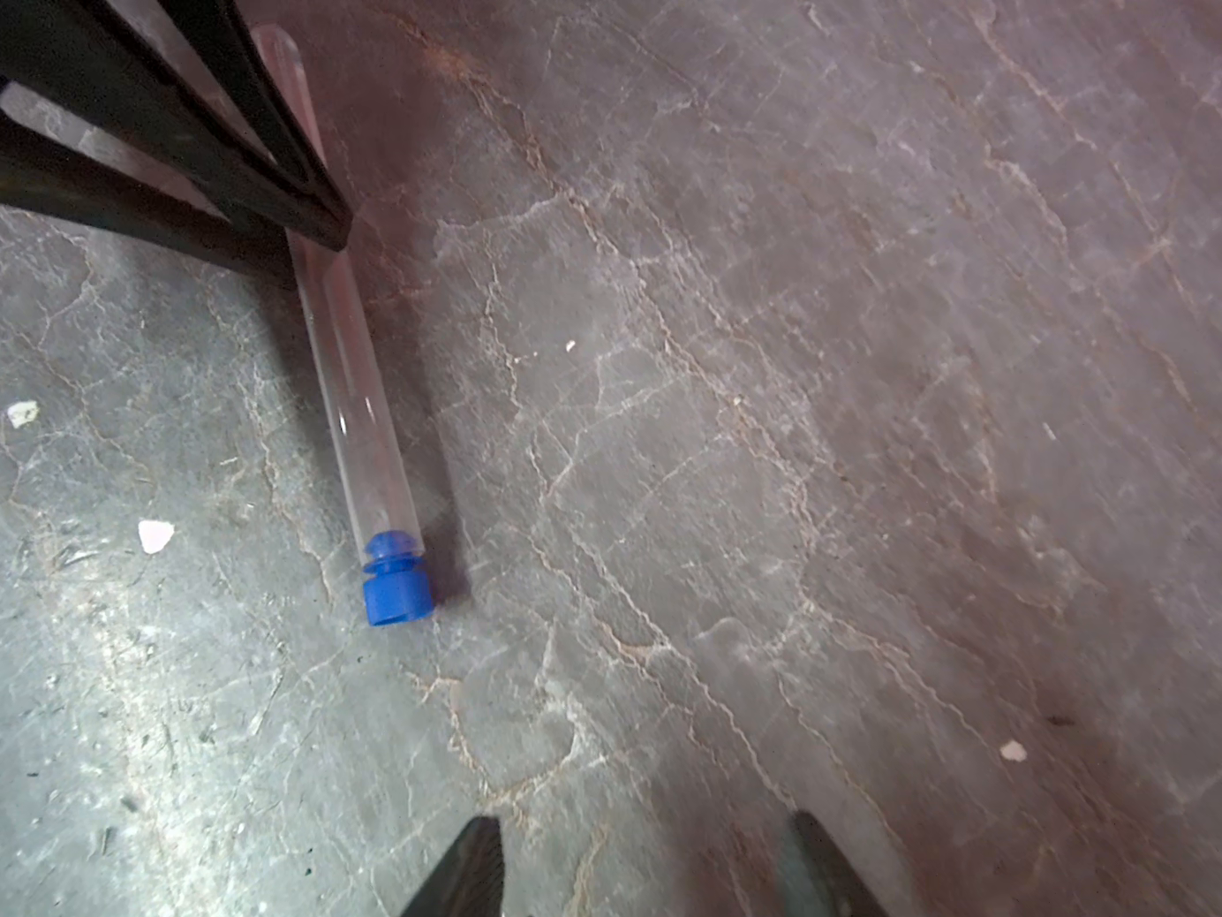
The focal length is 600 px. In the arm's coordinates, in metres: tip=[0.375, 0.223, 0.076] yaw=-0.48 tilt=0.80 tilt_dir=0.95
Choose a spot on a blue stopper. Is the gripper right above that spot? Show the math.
Blue stopper: pixel (398, 587)
Where the gripper would land: (602, 813)
Error right in the picture: about -0.054 m
Error up in the picture: about 0.050 m
Picture right, in the arm's axes = (cos(yaw), sin(yaw)) = (cos(-0.48), sin(-0.48)) = (0.887, -0.462)
Picture up, in the arm's axes = (-sin(yaw), cos(yaw)) = (0.462, 0.887)
Move = error right * picture right + error up * picture up = -0.054 * (0.887, -0.462) + 0.050 * (0.462, 0.887) = (-0.025, 0.069) m
Goal = tip + move = (0.375, 0.223) + (-0.025, 0.069) = (0.350, 0.292) m
Distance to move = sqrt((-0.025)^2 + 0.069^2) = 0.073 m
Lined up (within 0.02 m)? 0.073 >= 0.02, so no
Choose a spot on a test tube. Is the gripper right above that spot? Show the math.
Test tube: pixel (363, 432)
Where the gripper would land: (602, 813)
Error right in the picture: about -0.071 m
Error up in the picture: about 0.093 m
Picture right, in the arm's axes = (cos(yaw), sin(yaw)) = (cos(-0.48), sin(-0.48)) = (0.887, -0.462)
Picture up, in the arm's axes = (-sin(yaw), cos(yaw)) = (0.462, 0.887)
Move = error right * picture right + error up * picture up = -0.071 * (0.887, -0.462) + 0.093 * (0.462, 0.887) = (-0.020, 0.115) m
Goal = tip + move = (0.375, 0.223) + (-0.020, 0.115) = (0.355, 0.338) m
Distance to move = sqrt((-0.020)^2 + 0.115^2) = 0.117 m
Lined up (within 0.02 m)? 0.117 >= 0.02, so no
